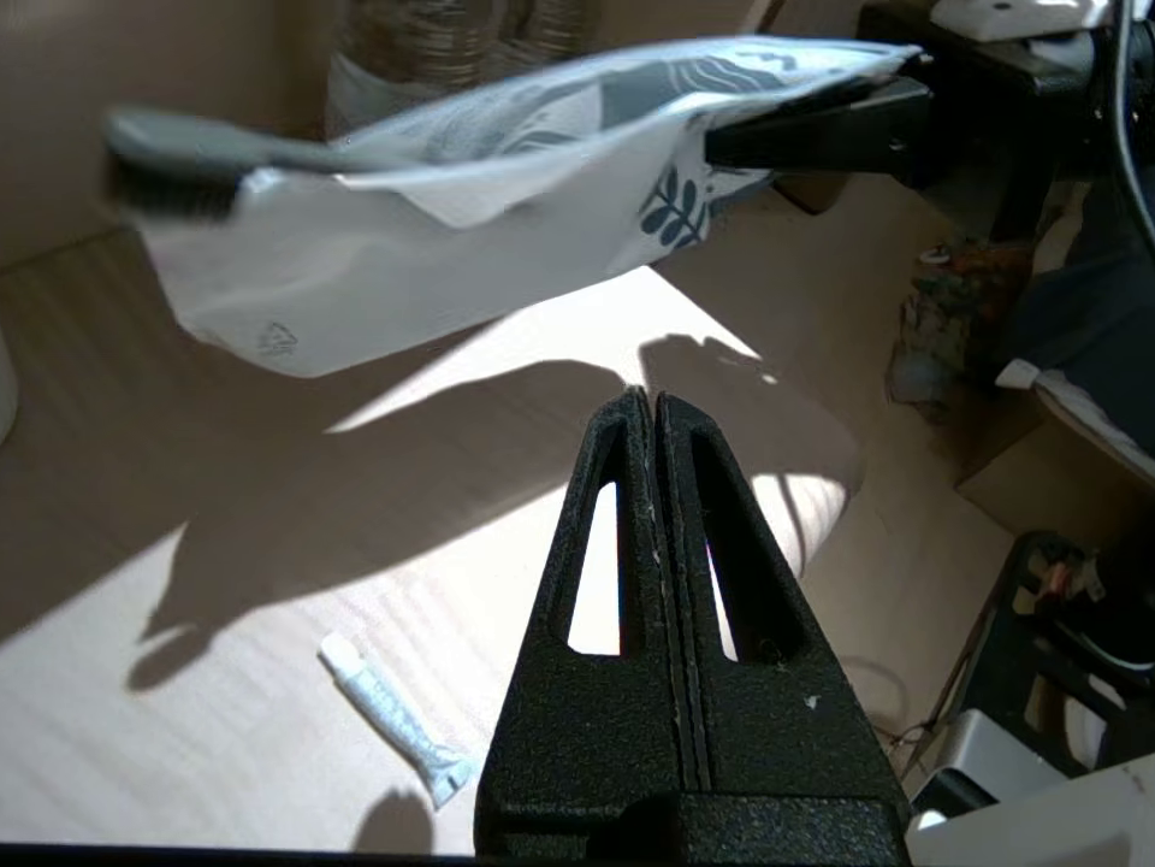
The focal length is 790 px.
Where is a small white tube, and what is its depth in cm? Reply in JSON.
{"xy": [395, 720], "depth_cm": 27.9}
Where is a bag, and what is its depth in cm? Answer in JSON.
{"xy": [389, 266], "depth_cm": 20.4}
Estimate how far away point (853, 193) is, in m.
2.092
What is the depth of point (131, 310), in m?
0.346
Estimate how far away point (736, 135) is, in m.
0.248
